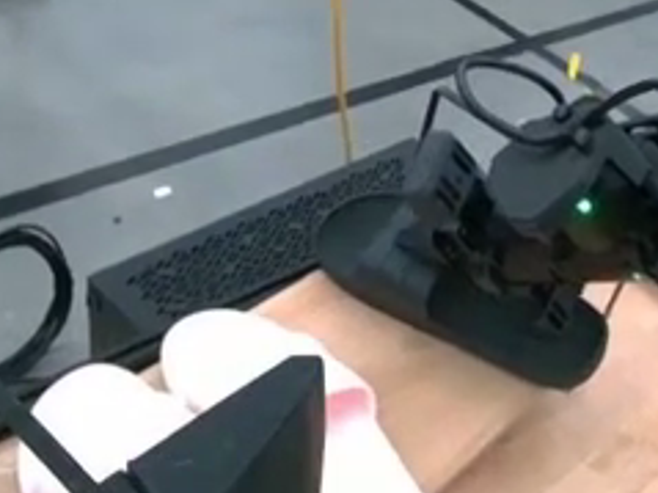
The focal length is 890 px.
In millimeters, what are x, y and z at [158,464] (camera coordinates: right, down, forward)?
(-14, 19, 78)

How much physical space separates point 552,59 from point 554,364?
2.529 metres

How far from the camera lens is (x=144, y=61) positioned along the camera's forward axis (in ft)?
8.432

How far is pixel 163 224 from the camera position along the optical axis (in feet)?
6.830

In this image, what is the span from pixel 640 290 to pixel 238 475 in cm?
81.9

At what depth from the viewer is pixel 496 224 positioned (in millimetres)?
570

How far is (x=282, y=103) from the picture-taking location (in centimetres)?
252.2

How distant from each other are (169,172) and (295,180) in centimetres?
30.6

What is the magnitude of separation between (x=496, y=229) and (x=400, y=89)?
2.170 m

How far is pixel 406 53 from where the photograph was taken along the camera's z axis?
9.333 feet

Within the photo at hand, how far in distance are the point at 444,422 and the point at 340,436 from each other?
0.300 ft

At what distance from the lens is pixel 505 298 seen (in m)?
0.634

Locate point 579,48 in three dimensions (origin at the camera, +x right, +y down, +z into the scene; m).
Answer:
(0.889, -0.701, 3.066)

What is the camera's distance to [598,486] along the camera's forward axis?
0.655 m

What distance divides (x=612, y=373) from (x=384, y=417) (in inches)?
9.41

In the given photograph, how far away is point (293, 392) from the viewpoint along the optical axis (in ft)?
0.309

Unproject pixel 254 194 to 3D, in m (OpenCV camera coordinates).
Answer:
(-0.171, -0.126, 2.202)

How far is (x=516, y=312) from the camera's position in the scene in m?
0.635
